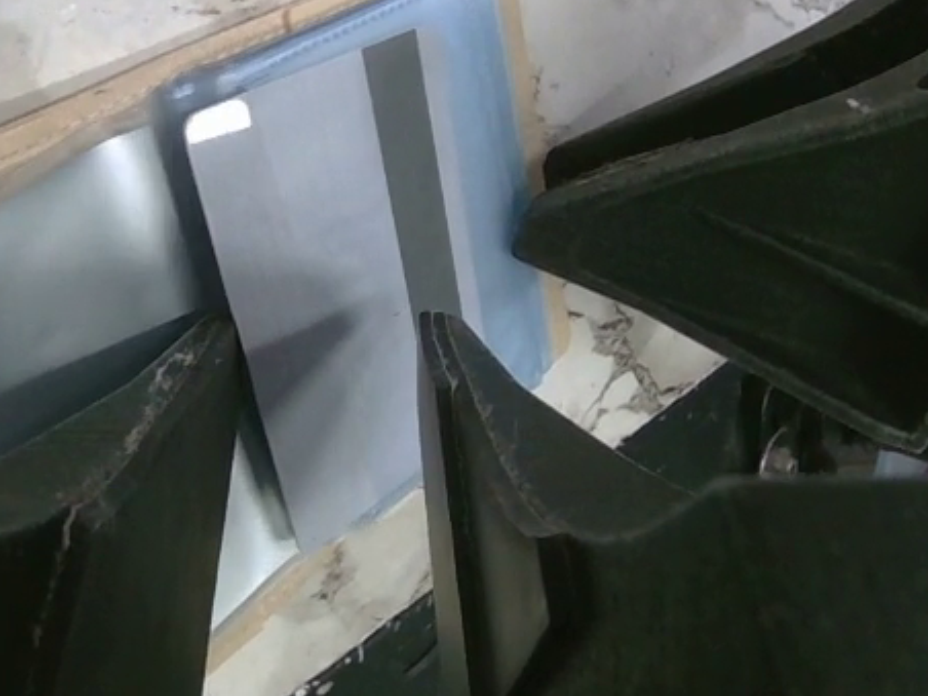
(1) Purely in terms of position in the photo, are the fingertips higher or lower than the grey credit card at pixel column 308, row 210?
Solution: Lower.
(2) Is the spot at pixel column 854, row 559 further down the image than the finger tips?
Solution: Yes.
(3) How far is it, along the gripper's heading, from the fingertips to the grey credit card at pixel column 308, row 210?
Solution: 0.016 m.
